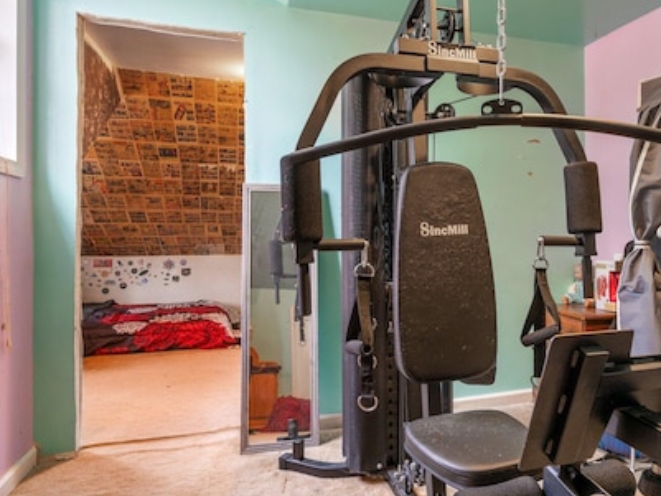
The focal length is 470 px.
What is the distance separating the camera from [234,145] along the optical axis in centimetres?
491

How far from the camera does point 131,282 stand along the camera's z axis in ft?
19.9

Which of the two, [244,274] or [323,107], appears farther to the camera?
[244,274]

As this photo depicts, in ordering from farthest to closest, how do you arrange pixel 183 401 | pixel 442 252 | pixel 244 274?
pixel 183 401 → pixel 244 274 → pixel 442 252

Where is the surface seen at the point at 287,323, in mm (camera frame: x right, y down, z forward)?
(-227, 436, 2797)

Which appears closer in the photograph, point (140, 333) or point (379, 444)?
point (379, 444)

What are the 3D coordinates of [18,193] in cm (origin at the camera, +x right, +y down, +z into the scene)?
(-145, -26, 249)

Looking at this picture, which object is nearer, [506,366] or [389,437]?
[389,437]

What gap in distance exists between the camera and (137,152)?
16.4ft

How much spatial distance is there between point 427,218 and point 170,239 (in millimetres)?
5228

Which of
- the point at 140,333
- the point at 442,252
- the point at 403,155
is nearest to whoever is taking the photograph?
the point at 442,252

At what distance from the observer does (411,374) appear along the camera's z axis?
119 centimetres

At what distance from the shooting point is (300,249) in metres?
1.14

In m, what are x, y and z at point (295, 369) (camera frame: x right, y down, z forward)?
(-0.18, 0.70, 2.80)

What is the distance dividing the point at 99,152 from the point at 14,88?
2.64 meters

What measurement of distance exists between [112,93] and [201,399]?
265cm

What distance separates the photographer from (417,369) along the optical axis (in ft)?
3.91

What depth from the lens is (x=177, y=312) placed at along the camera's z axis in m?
5.53

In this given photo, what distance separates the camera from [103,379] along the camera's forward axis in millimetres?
4099

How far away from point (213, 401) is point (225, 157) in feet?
8.56

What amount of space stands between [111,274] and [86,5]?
3993mm

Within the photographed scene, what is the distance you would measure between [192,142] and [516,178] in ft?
10.7

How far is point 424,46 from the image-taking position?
137 cm
